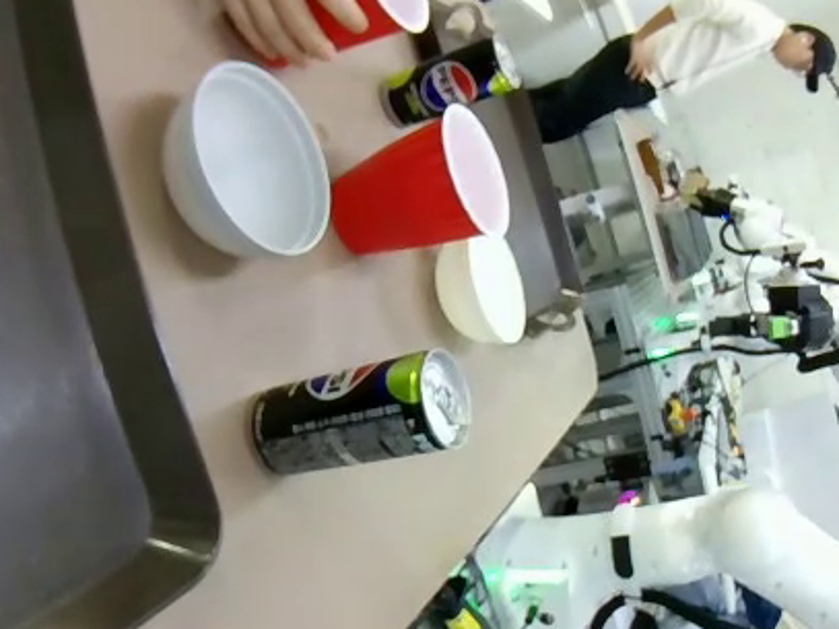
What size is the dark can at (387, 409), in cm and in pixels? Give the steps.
Actual size ≈ 12.5 cm
Endpoints: (255, 436), (467, 394)
Size in pixels = √((467 − 255)² + (436 − 394)²) = 216 px
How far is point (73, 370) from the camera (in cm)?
32.8
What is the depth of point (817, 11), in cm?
338.5
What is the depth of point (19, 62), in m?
0.31
